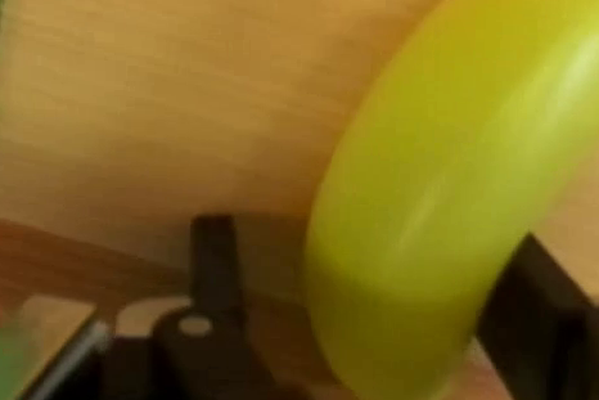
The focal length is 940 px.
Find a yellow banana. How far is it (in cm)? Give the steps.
Pixel: (477, 135)
Edge pixels: (393, 55), (570, 178)
Apparent size = sqrt((570 - 393)^2 + (178 - 55)^2) = 216 px
True size: about 3.2 cm
Depth = focal length * true size / apparent size = 940 * 3.2 / 216 = 13.9 cm
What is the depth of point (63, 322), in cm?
12.1
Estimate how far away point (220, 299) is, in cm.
13.6
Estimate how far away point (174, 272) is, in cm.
17.3
